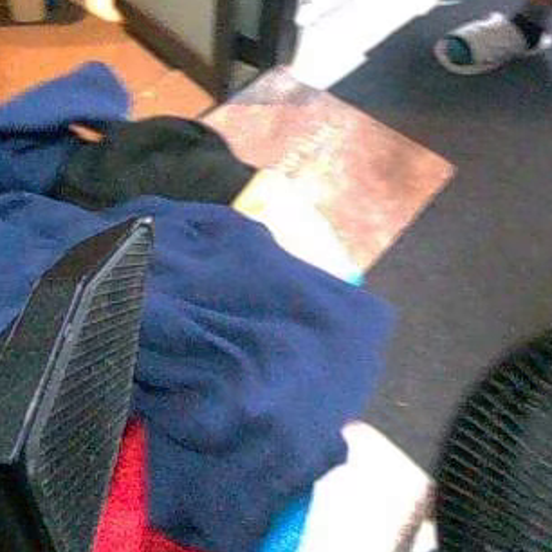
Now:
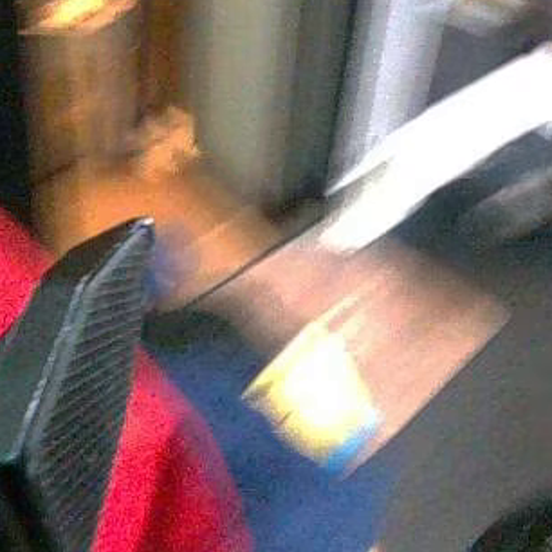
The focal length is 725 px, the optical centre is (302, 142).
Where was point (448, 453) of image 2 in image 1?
[419, 290]
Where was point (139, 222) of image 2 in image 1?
on the gripper
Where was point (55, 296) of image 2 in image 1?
on the gripper
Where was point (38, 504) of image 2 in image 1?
on the gripper
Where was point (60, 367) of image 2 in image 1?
on the gripper
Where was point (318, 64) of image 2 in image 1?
out of view
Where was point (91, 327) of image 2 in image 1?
on the gripper
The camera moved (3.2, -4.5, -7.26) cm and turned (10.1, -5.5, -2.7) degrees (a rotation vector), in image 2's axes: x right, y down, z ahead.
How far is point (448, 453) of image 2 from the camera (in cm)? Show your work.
Same point in image 1: (419, 290)
Lens distortion: small
Without the rotation = (419, 290) rotated by (-10.1, 5.5, 2.7) degrees = (490, 442)
Parallax in x = 490 − 448 = 42 px
Pixels from centre = 490 − 302 = 188 px
Depth = (focal length × move right − pixels from centre × move ahead) ÷ parallax = (725 × 3.2 − 188 × (-7.26)) ÷ 42 = (2320 − (-1364.88)) ÷ 42 = 3684.88 ÷ 42 = 87.7 cm
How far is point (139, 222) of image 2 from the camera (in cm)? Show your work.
Same point in image 1: it moves with the camera, so can't triangulate
Depth ≈ 10.8 cm
